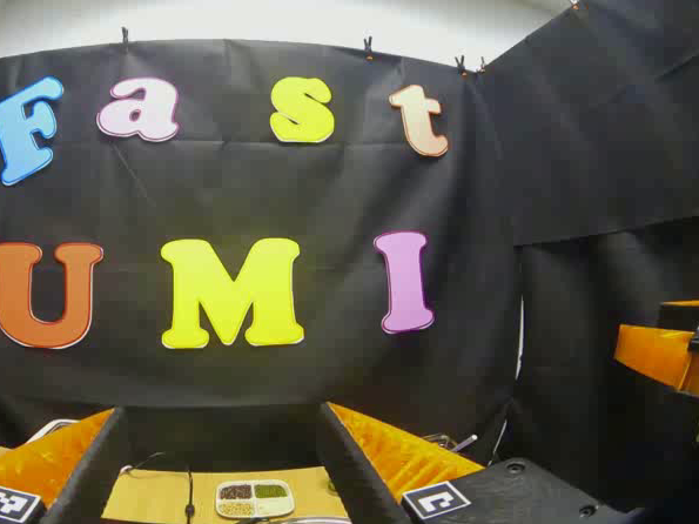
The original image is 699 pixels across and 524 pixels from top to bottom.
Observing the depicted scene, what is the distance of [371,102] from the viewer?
40.12 inches

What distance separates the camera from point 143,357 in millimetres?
730

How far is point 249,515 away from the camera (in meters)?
0.535

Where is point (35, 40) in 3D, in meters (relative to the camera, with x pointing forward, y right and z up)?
(0.848, -1.146, 1.046)

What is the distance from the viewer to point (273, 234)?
0.894m

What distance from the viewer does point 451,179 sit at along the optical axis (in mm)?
1023

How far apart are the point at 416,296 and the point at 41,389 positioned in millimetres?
969

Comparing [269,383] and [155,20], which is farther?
[155,20]

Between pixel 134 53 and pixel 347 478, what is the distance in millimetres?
1173

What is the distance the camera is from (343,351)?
899 mm

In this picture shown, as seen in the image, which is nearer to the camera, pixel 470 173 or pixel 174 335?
pixel 174 335

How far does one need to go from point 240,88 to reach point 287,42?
25.8 cm

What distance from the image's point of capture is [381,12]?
3.841ft

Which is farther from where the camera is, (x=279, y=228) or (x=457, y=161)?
(x=457, y=161)

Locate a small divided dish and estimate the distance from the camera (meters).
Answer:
[254, 497], 0.597 meters

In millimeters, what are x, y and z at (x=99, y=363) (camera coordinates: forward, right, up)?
(685, -547, -276)

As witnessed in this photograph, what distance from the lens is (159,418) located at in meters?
0.714

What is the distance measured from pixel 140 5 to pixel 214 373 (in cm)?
155.1
